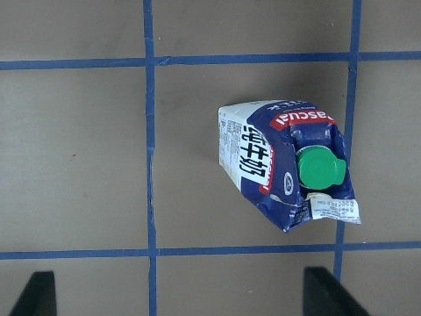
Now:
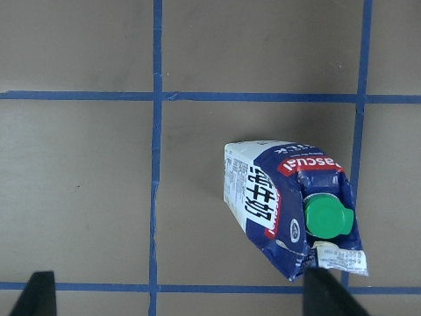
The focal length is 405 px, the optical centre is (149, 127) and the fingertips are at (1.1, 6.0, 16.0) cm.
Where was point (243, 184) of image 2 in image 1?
[237, 144]
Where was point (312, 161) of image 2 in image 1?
[304, 114]
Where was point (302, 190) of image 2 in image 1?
[294, 143]
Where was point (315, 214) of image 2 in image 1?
[308, 166]
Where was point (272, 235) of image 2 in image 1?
[266, 191]
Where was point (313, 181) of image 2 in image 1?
[305, 134]
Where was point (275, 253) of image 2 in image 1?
[270, 207]
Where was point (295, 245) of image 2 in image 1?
[288, 197]
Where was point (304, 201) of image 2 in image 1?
[297, 154]
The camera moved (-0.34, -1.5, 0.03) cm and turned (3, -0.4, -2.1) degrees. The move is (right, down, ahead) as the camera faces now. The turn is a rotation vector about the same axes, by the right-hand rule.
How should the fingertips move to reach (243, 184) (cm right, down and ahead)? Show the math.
In image 1: (237, 144)
Lens distortion: small
With the camera's turn undone = (237, 144) rotated by (-3, 0.4, 2.1) degrees = (239, 169)
Shift in y = 169 - 184 = -15 px
Pixels from centre = 169 - 127 = 42 px
Depth = (focal length * move down - pixels from centre * move ahead) / shift = (405 * (-1.5) - 42 * 0.03) / (-15) = (-607.5 - 1.26) / (-15) = -608.76 / (-15) = 40.6 cm
Right of the camera = (x - centre x) * depth / focal length = (243 - 149) * 40.6 / 405 = 9.4 cm
Down from the camera = (y - centre y) * depth / focal length = (184 - 127) * 40.6 / 405 = 5.7 cm
Offset = (right, down, depth) - fingertips = (9.4, 5.7, 40.6) - (1.1, 6.0, 16.0) = (8.3, -0.3, 24.6) cm
If I closed now, would that point be between the fingertips? no
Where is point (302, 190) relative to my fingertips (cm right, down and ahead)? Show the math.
In image 1: (294, 143)
Lens distortion: small
With the camera's turn undone = (294, 143) rotated by (-3, 0.4, 2.1) degrees = (297, 170)
Shift in y = 170 - 190 = -20 px
Pixels from centre = 170 - 127 = 43 px
Depth = (focal length * move down - pixels from centre * move ahead) / shift = (405 * (-1.5) - 43 * 0.03) / (-20) = (-607.5 - 1.29) / (-20) = -608.79 / (-20) = 30.4 cm
Right of the camera = (x - centre x) * depth / focal length = (302 - 149) * 30.4 / 405 = 11.5 cm
Down from the camera = (y - centre y) * depth / focal length = (190 - 127) * 30.4 / 405 = 4.7 cm
Offset = (right, down, depth) - fingertips = (11.5, 4.7, 30.4) - (1.1, 6.0, 16.0) = (10.4, -1.3, 14.4) cm
If I closed now, would that point be between the fingertips? no
